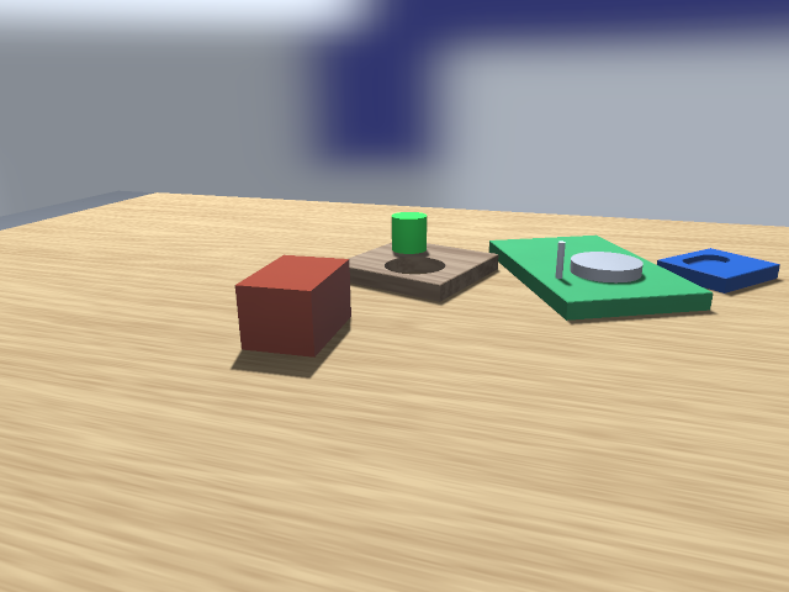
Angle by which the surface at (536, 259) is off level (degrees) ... 0
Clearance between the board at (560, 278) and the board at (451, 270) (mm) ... 6
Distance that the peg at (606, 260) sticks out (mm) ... 8
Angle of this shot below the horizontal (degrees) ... 19
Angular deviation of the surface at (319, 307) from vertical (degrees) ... 0
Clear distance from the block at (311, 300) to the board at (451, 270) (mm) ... 49
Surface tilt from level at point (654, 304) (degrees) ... 89
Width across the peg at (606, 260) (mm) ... 44
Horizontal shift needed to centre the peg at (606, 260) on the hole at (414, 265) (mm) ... 124
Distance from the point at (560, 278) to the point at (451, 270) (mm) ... 69
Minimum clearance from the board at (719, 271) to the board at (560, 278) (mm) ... 9
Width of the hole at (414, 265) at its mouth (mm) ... 42
